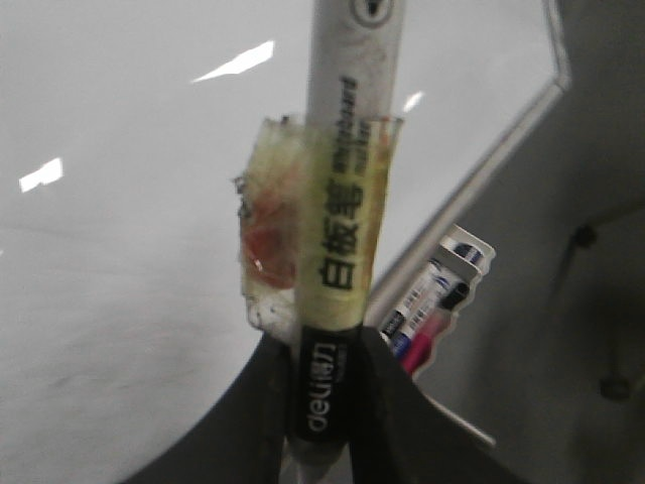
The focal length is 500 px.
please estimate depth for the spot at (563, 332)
around 1.332 m

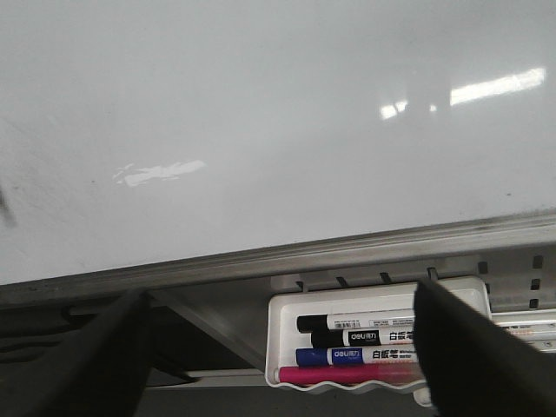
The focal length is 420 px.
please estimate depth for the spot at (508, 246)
around 0.235 m

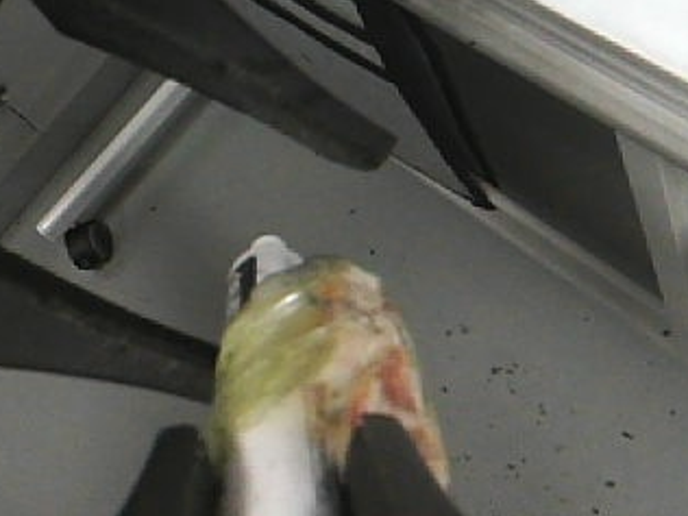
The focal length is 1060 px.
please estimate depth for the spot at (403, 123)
around 0.660 m

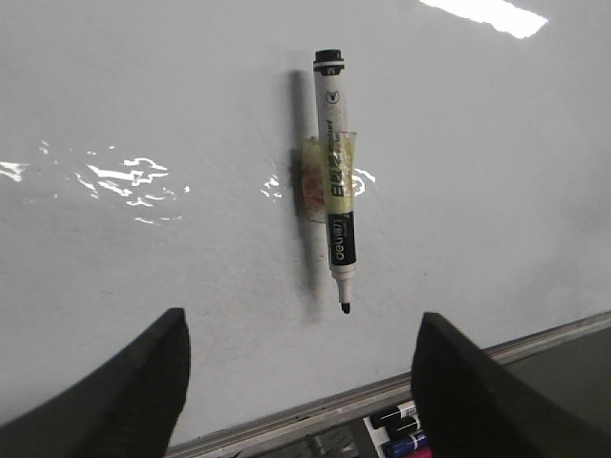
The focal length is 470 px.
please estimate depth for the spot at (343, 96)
around 0.230 m

